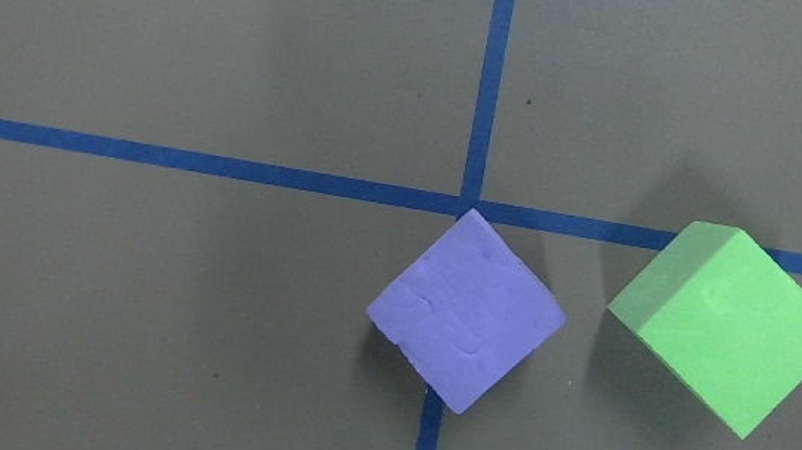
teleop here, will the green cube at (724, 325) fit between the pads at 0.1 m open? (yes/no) yes
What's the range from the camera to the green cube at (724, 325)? about 0.274 m
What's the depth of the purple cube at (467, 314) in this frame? about 0.281 m
